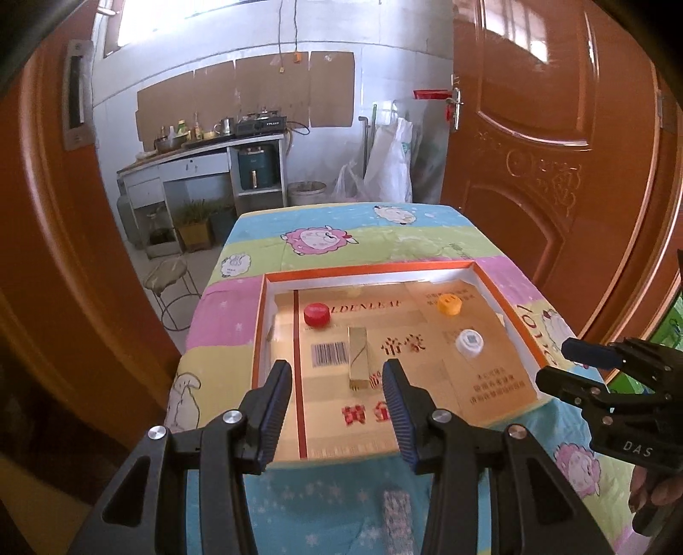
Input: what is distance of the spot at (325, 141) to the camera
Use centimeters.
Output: Somewhere near 174.3 centimeters.
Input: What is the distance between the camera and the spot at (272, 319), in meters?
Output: 0.302 meters from the camera.
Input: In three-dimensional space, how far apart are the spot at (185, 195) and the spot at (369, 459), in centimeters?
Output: Just about 205.9 centimeters.
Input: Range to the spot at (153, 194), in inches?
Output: That's 53.2 inches.
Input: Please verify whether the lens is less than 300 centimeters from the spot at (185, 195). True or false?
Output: True.
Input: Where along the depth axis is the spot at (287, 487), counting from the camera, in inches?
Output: I'd say 6.5 inches.
